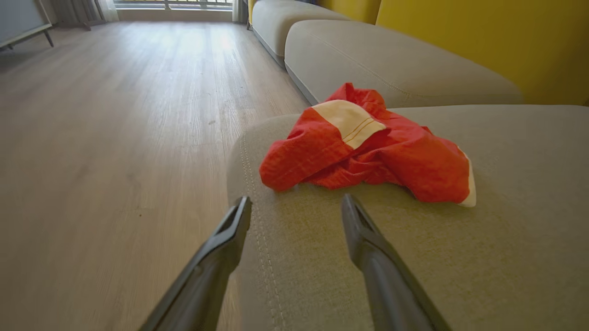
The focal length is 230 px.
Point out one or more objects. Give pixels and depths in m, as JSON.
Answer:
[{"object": "seat", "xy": [506, 239], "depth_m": 0.213}, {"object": "yellow wall", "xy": [483, 32], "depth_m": 0.808}]

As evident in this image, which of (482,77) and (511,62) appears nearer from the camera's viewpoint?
(482,77)

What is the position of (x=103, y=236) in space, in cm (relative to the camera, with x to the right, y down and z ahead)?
(-48.8, 18.6, 57.0)

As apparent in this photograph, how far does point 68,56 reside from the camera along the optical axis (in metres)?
1.602

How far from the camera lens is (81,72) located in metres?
1.388

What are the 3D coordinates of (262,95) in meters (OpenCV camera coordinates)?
(-0.171, -0.387, 1.270)

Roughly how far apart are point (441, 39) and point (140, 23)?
3.131m

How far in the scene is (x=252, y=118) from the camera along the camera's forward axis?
106.4cm

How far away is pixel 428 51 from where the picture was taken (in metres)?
0.804

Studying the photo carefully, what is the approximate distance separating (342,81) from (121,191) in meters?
0.797

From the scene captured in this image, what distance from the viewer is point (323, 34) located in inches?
39.42

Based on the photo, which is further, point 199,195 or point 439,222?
point 199,195

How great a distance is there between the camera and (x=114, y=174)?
0.743m

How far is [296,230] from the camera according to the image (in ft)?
0.701

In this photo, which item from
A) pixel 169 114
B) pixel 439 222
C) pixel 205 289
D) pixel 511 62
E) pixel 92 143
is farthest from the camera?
pixel 169 114

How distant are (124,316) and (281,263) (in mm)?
467

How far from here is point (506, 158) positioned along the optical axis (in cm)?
31.8

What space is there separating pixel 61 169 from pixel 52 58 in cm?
152.4
